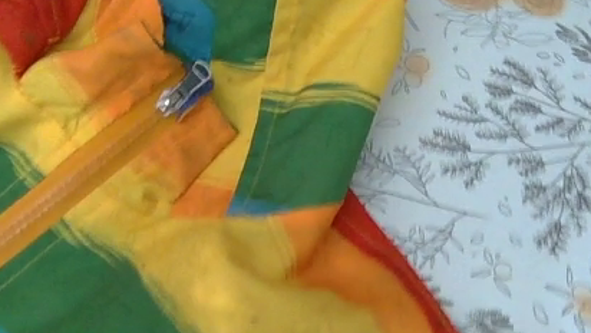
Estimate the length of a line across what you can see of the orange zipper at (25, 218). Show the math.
True size ≈ 1.6 cm
Opposite edges: (14, 204), (39, 235)
Apparent size = √((39 - 14)² + (235 - 204)²) = 40 px
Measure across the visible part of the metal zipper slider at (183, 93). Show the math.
True size ≈ 2.9 cm
Opposite edges: (162, 114), (210, 68)
Apparent size = √((210 - 162)² + (114 - 68)²) = 66 px
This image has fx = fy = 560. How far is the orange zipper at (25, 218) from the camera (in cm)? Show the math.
Depth = focal length · true size / apparent size = 560 · 1.6 / 40 = 22.4 cm
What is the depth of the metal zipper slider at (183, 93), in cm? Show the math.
Depth = focal length · true size / apparent size = 560 · 2.9 / 66 = 24.6 cm
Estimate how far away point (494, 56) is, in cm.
29.9
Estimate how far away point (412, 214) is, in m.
0.260
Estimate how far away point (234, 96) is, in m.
0.258
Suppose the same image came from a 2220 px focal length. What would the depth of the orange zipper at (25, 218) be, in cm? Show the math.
Depth = focal length · true size / apparent size = 2220 · 1.6 / 40 = 88.8 cm
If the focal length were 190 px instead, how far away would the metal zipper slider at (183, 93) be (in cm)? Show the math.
Depth = focal length · true size / apparent size = 190 · 2.9 / 66 = 8.3 cm
